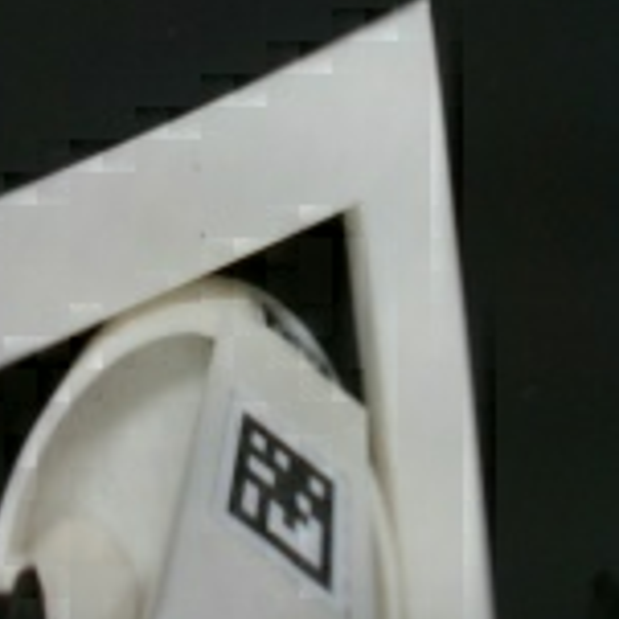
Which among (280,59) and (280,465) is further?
(280,59)

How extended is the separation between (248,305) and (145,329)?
0.025 metres

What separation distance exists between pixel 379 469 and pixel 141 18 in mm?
86

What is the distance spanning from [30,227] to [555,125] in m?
0.133

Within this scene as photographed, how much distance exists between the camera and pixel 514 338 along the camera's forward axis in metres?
0.182

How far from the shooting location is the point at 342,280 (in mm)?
173

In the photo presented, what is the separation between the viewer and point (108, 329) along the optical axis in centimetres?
14.2

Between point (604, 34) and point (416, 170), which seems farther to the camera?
point (604, 34)

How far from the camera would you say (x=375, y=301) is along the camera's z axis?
0.479ft

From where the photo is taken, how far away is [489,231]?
178 millimetres

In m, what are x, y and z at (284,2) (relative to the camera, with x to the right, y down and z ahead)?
(-0.006, -0.044, 0.165)

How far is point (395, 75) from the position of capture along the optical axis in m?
0.141

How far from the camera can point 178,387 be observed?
16.3 cm

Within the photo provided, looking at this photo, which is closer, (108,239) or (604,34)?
(108,239)

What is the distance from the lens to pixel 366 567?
117mm

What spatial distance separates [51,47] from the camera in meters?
0.159

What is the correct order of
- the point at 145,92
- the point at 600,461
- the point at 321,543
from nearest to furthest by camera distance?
the point at 321,543
the point at 145,92
the point at 600,461

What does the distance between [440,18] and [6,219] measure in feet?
0.358

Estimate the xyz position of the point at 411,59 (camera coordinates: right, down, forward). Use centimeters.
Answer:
(2.2, -3.0, 14.1)

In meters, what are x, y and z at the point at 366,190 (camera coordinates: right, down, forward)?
(0.013, -0.015, 0.143)

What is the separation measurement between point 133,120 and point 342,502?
81 millimetres

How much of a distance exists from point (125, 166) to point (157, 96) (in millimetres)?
31

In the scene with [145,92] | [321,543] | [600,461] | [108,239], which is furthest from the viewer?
[600,461]
